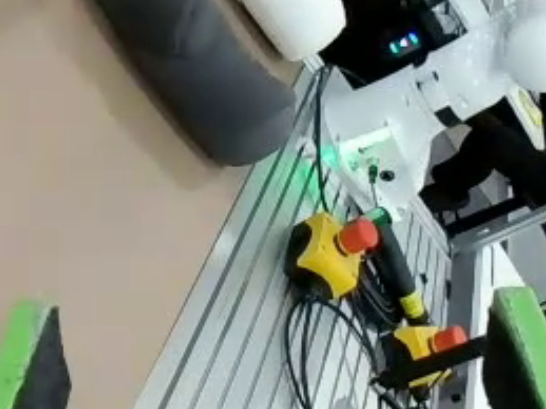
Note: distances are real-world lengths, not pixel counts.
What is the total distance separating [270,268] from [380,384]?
193mm

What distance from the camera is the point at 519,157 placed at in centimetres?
220.9

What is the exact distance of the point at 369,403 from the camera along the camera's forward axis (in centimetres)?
94.0

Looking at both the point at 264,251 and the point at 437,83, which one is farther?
the point at 437,83

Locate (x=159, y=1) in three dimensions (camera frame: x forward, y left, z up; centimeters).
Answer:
(53.0, 8.2, 14.5)

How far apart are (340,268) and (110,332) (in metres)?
0.477

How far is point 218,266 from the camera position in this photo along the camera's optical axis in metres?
0.807

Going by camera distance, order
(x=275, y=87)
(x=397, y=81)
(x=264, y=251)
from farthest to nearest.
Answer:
(x=397, y=81)
(x=264, y=251)
(x=275, y=87)

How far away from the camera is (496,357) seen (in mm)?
137

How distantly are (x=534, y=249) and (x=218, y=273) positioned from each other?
8.747ft

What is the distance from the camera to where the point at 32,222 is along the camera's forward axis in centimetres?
43.6

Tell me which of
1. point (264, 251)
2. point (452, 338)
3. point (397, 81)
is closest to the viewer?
point (264, 251)

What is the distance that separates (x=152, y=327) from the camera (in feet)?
1.589

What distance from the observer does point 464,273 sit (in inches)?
52.23

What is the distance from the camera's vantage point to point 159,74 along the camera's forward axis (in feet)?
1.838

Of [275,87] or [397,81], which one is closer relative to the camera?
[275,87]

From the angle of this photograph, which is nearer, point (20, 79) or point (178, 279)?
point (20, 79)

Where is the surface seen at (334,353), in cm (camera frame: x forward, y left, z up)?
(92.1, -7.4, -18.2)

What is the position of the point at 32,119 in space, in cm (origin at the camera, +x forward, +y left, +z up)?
(46.4, 15.1, 5.2)

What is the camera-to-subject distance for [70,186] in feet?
1.543

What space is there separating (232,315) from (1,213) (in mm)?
411

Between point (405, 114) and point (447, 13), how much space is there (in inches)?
55.40

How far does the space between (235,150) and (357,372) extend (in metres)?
0.458
